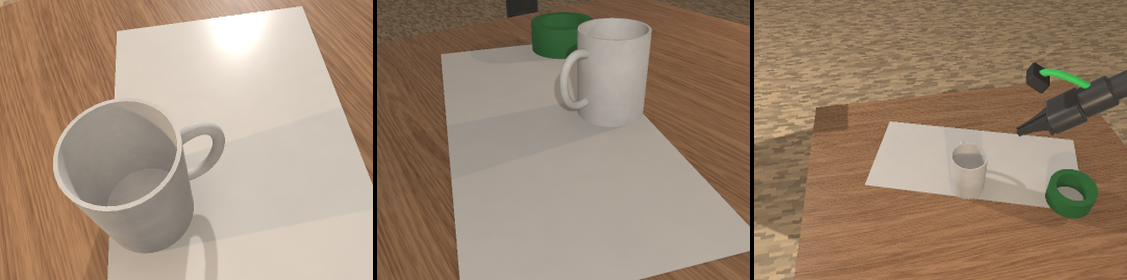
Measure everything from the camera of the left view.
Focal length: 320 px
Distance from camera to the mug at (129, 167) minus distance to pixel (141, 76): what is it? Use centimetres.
Approx. -8.2cm
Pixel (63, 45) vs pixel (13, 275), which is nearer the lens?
Pixel (13, 275)
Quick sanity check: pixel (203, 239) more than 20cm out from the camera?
Yes
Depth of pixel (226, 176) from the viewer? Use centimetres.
Approx. 30.5cm
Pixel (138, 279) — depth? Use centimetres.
Approx. 26.1cm
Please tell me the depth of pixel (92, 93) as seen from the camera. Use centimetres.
Approx. 37.8cm
